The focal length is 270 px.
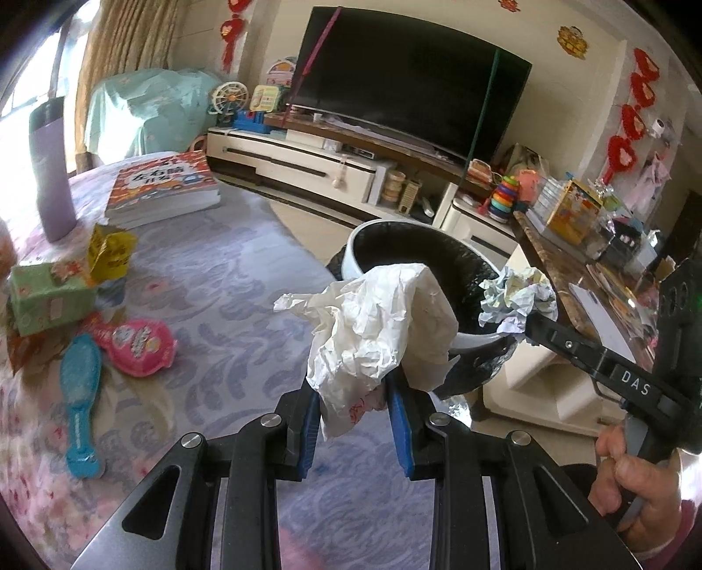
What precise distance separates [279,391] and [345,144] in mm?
1414

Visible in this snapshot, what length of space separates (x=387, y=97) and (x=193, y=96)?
3.851 ft

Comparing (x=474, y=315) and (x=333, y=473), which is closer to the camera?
(x=333, y=473)

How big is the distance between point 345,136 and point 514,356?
119.1cm

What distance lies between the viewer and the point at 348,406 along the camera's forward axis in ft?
0.316

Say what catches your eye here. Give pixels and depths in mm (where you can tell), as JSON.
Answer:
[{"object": "book", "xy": [162, 188], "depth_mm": 262}, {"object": "purple tumbler", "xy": [50, 171]}, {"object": "pink packet", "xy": [135, 346], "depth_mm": 138}, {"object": "yellow wrapper", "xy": [109, 247]}, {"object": "blue brush", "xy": [81, 394]}, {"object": "crumpled white paper wad", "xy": [377, 324], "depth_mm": 95}]

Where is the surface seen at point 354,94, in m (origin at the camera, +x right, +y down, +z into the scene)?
(-0.002, -1.104, 1.137)

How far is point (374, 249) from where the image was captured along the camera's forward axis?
328mm

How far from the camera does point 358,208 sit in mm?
1338

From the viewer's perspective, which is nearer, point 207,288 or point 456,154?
point 207,288

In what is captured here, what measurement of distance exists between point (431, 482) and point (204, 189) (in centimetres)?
37.6

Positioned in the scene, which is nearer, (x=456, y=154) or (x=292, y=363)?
(x=292, y=363)

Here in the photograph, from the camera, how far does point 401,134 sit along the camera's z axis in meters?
1.207

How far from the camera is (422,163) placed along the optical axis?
112.7 centimetres

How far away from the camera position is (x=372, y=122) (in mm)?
1211

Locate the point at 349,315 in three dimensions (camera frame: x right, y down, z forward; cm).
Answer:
(-0.2, 0.5, 10.1)

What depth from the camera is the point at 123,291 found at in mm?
178

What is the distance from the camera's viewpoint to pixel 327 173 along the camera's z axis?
4.168 ft
